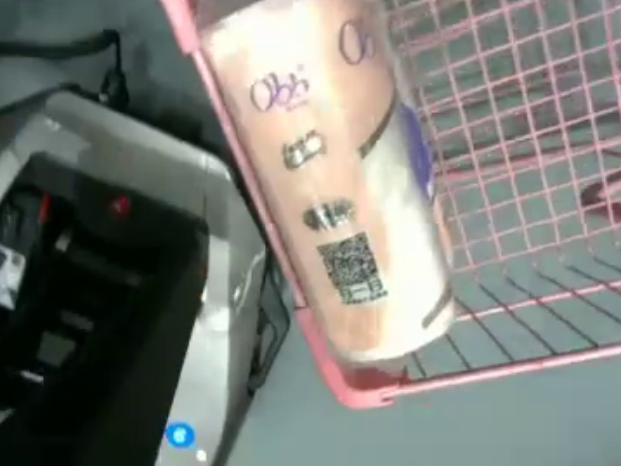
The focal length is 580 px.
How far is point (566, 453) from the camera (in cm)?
130.6
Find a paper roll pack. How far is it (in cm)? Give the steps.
Pixel: (340, 181)
Edge pixels: (265, 197), (413, 150)
Size in the image = √((413 − 265)² + (197 − 150)²) = 155 px
True size ≈ 8.3 cm
Distance from the camera = focal length × true size ÷ size in the image = 580 × 8.3 ÷ 155 = 31.1 cm
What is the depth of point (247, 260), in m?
0.896
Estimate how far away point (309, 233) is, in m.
0.300
